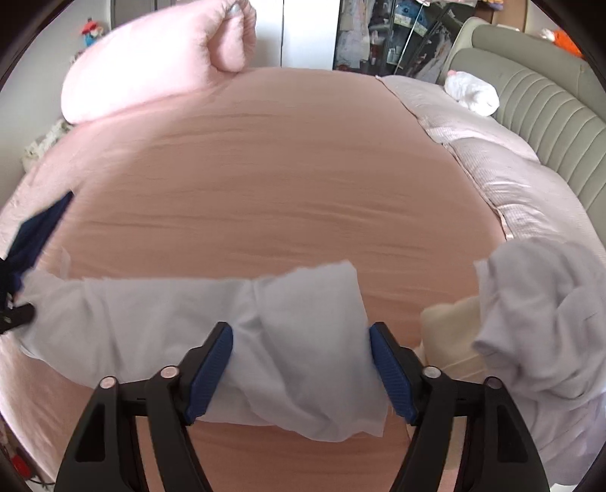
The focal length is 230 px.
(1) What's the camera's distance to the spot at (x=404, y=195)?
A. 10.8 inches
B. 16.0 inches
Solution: A.
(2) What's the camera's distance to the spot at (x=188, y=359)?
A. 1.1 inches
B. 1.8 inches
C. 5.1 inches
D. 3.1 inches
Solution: D.
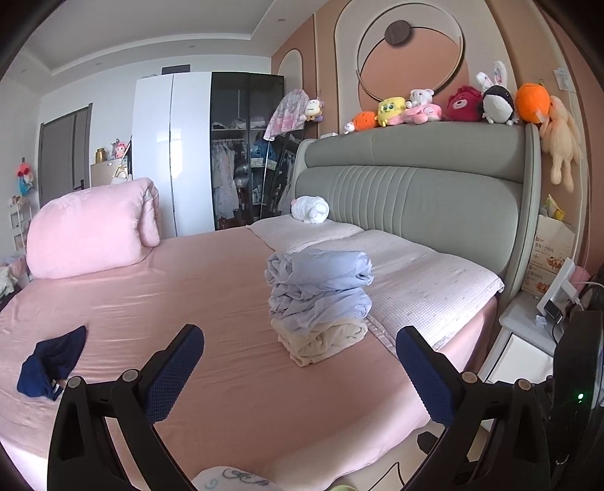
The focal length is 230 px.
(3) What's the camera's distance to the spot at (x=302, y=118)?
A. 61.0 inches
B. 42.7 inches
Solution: A.
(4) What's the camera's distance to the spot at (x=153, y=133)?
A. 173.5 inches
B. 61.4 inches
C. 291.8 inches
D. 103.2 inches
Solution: B.
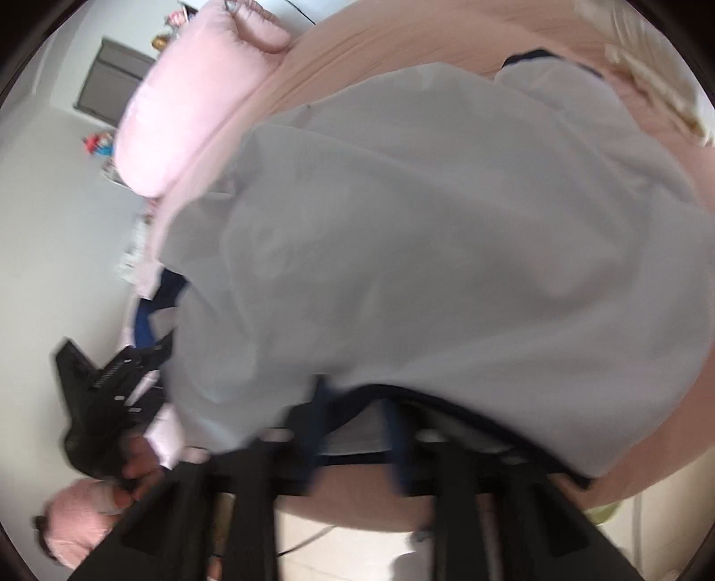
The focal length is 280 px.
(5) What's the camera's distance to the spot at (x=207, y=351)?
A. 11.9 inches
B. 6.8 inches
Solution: B.
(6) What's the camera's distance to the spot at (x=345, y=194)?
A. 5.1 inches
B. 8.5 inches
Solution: A.
